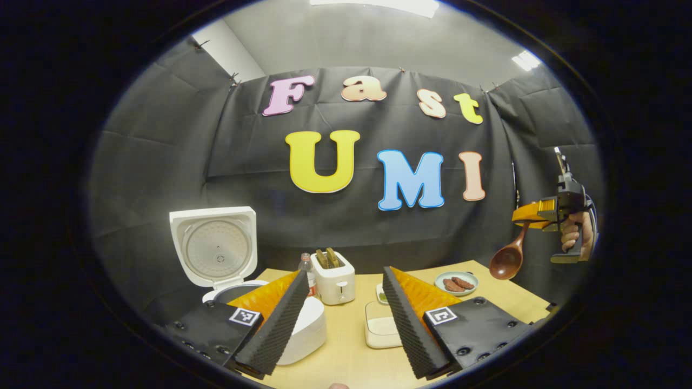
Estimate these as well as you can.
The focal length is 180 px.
The additional distance from the camera to the spot at [328, 313], beyond the spot at [448, 307], is 0.456 m.
Relative to the camera, the spot at [332, 91] sits at a depth of 0.810 m.
The depth of the spot at [421, 260] is 0.852 m.
Straight-line distance, the spot at [430, 168] to the spot at [448, 307]: 0.894 m.
The estimated depth of the spot at [230, 185] from the camera is 0.793 m.
The spot at [373, 210] sits 0.840 m from the camera.
Relative to the camera, the spot at [430, 168] sits at a depth of 0.827 m.
